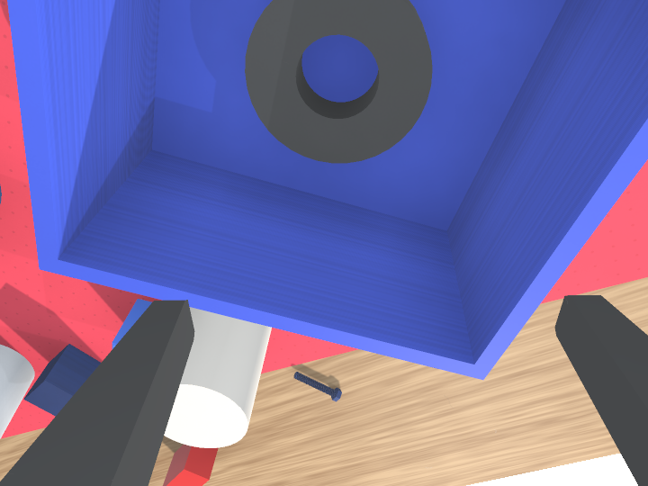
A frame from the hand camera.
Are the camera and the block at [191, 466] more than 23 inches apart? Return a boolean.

False

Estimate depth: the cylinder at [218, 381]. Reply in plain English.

Depth: 8.4 inches.

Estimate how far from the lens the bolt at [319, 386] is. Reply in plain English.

Close to 12.8 inches.

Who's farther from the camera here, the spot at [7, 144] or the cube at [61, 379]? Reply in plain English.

The farther one is the cube at [61, 379].

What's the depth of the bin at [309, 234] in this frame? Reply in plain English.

Its depth is about 8.4 inches.

